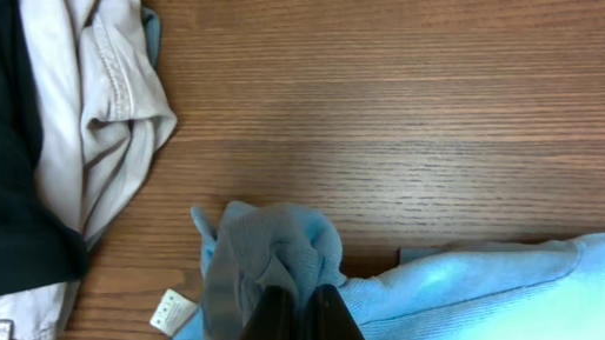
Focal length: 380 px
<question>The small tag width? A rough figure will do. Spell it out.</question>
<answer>twenty millimetres</answer>
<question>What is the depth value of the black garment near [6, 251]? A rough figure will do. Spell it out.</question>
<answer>one hundred fifty-six millimetres</answer>
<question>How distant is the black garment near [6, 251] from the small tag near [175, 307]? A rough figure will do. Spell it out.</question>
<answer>one hundred twenty millimetres</answer>
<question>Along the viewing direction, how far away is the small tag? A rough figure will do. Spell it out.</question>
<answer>two hundred fifty-four millimetres</answer>
